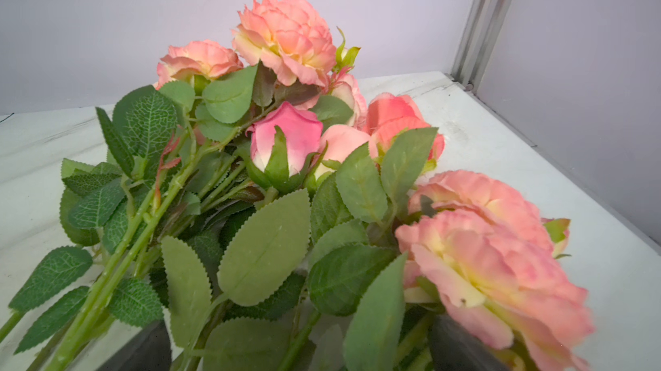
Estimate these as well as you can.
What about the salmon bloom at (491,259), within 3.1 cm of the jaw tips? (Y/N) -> N
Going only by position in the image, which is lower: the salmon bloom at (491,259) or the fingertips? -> the fingertips
